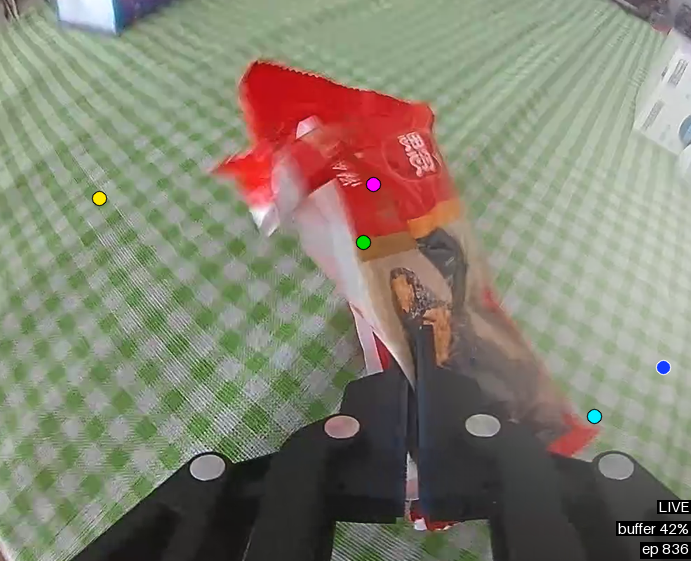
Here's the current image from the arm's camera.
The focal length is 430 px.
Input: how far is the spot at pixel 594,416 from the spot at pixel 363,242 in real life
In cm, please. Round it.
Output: 11
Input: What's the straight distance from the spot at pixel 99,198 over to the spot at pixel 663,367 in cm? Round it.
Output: 25
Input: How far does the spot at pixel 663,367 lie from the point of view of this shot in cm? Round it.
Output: 14
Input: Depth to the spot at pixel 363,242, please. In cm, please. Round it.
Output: 10
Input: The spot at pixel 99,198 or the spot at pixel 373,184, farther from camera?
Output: spot at pixel 99,198
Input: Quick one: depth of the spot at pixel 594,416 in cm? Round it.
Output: 13
